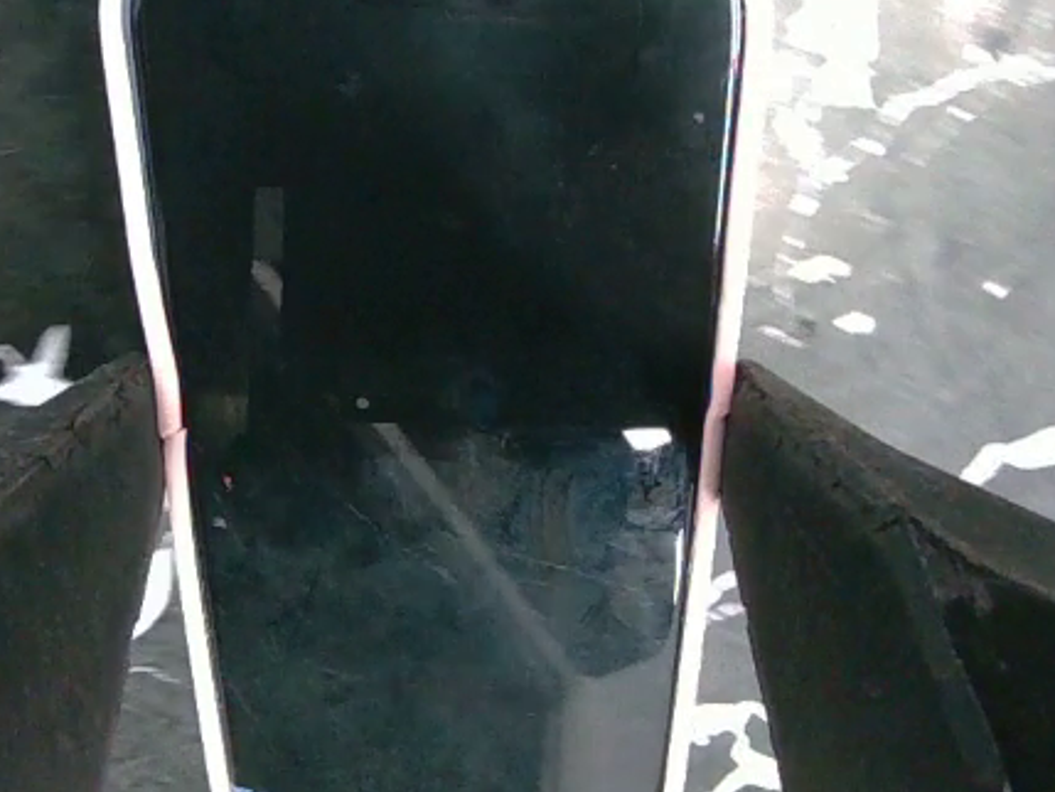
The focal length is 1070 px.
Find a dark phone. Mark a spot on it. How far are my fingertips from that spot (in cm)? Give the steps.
Where the fingertips would meet: pixel (440, 383), depth ≈ 14.9 cm
Dark phone: pixel (436, 104), depth ≈ 12.7 cm
Ahead = object depth - fingertip depth = 12.7 - 14.9 = -2.2 cm
Right of the fingertips ≈ 0.0 cm
Down from the fingertips ≈ -3.6 cm
Straight-line distance = sqrt(ahead^2 + right^2 + down^2) = sqrt((-2.2)^2 + 0.0^2 + (-3.6)^2) = 4.2 cm
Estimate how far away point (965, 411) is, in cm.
17.0
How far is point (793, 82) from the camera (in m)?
0.144
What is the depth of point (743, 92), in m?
0.132
